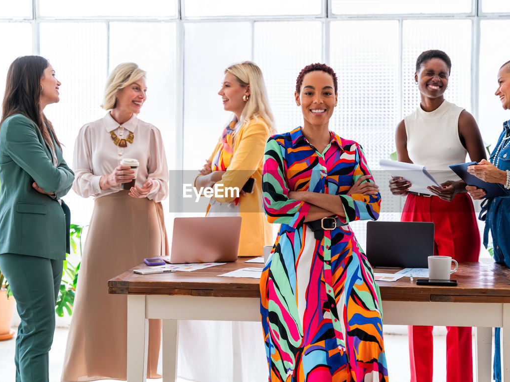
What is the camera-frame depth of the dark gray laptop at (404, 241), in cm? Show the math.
Opposite edges: (366, 244), (434, 244)
Physical size parallel to the image plane ≈ 28.2 cm
Size in the image = 434 - 366 = 68 px
Focal length ≈ 520 px
Depth = focal length × physical size / size in the image = 520 × 28.2 / 68 = 215.6 cm
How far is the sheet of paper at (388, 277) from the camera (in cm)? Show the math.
Opposite edges: (373, 274), (403, 276)
Physical size parallel to the image plane ≈ 11.5 cm
Size in the image = √((403 - 373)² + (276 - 274)²) = 30 px
Depth = focal length × physical size / size in the image = 520 × 11.5 / 30 = 199.3 cm
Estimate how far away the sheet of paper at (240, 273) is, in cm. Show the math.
Opposite edges: (218, 275), (260, 277)
Physical size parallel to the image plane ≈ 16.9 cm
Size in the image = √((260 - 218)² + (277 - 275)²) = 42 px
Depth = focal length × physical size / size in the image = 520 × 16.9 / 42 = 209.2 cm
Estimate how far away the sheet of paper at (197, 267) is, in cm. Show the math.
Opposite edges: (161, 266), (226, 263)
Physical size parallel to the image plane ≈ 27.9 cm
Size in the image = √((226 - 161)² + (266 - 263)²) = 65 px
Depth = focal length × physical size / size in the image = 520 × 27.9 / 65 = 223.2 cm
